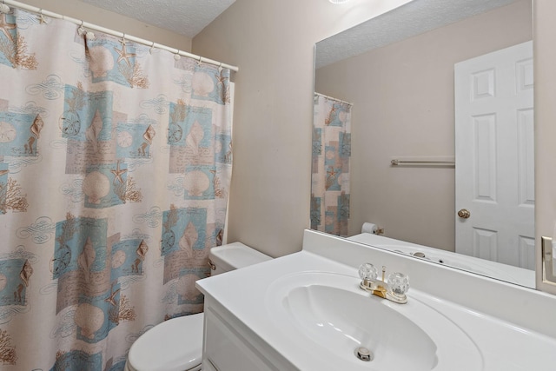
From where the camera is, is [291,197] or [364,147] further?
[291,197]

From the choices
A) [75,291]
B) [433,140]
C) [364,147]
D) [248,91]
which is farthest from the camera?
[248,91]

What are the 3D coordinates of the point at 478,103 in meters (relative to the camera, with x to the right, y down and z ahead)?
(0.60, -0.24, 0.75)

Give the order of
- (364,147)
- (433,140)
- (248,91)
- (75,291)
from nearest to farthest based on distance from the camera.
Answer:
(433,140) → (364,147) → (75,291) → (248,91)

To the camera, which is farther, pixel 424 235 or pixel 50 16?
pixel 50 16

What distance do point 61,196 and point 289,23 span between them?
1.37m

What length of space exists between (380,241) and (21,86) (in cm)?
160

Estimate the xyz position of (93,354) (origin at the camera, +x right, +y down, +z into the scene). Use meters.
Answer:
(-0.88, 0.80, 1.20)

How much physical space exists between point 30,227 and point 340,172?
1357 millimetres

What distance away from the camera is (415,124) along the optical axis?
889mm

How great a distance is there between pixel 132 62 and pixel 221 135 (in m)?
0.59

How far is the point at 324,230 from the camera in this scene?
3.69 feet

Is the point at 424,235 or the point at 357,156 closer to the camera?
the point at 424,235

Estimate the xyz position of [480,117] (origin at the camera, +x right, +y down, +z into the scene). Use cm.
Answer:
(60, -20, 74)

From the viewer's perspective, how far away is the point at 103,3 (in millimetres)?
1758

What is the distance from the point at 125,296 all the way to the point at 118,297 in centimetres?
3

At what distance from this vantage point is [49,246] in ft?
3.63

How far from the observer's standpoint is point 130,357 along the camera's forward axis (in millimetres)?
1021

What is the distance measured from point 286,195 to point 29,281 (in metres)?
1.18

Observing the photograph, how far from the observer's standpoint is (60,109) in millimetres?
1126

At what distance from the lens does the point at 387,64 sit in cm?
96

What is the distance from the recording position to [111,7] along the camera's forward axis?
1.80 m

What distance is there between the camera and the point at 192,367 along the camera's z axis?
101cm
